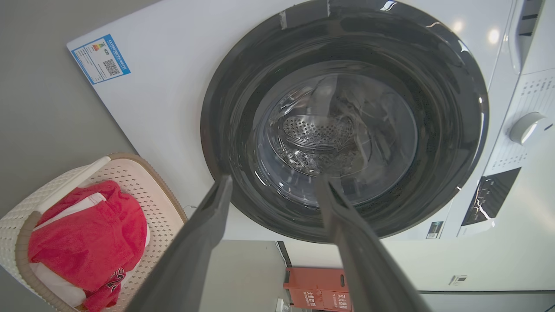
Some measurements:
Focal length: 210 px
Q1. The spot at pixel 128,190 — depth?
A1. Its depth is about 43.8 centimetres.

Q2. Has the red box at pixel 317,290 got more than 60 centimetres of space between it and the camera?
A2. Yes

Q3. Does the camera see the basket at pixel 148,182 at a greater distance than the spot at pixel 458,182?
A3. Yes

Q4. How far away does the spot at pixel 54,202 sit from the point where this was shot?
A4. Close to 25.8 centimetres.

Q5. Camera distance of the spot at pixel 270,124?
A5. That's 43.1 centimetres.

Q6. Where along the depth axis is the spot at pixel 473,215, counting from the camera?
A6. Looks like 45.9 centimetres.

